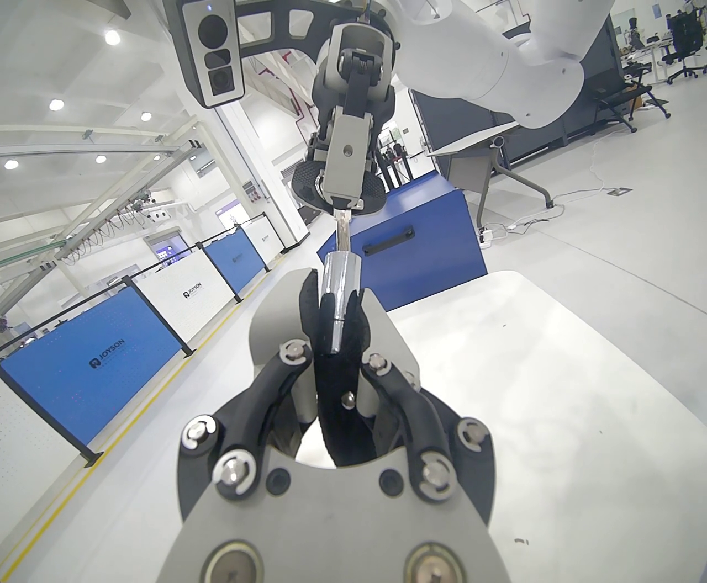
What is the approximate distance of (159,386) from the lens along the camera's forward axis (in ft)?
9.48

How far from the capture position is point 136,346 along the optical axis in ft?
9.39

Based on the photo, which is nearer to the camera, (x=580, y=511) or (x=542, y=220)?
(x=580, y=511)

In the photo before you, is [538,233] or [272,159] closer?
[538,233]

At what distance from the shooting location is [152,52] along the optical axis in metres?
3.39

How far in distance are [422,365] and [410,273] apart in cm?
29.6

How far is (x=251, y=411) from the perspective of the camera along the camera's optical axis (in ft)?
0.23

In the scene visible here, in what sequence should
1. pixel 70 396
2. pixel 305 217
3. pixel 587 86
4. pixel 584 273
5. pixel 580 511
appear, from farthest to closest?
1. pixel 305 217
2. pixel 587 86
3. pixel 70 396
4. pixel 584 273
5. pixel 580 511

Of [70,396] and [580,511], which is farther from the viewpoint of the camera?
[70,396]

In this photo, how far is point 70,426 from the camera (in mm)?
2200

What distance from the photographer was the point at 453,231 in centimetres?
64.8

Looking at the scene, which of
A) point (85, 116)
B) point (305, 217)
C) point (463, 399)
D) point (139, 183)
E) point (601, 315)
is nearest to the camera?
point (463, 399)

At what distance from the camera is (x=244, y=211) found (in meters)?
6.03

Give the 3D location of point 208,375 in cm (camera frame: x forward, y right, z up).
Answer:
(249.8, -124.2, -75.2)

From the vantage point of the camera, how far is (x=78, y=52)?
2.71 m

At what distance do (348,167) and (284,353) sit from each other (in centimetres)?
11.0

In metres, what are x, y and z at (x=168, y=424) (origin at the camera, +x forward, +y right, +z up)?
(2.038, -1.355, -1.021)

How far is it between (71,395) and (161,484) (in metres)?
1.67

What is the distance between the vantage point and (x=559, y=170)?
265.1 cm

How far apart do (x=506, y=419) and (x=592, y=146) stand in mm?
4069

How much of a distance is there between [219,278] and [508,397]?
4521mm

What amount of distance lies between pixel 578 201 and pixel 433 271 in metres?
2.17

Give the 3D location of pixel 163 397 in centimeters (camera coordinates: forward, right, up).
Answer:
(256.4, -174.6, -100.9)
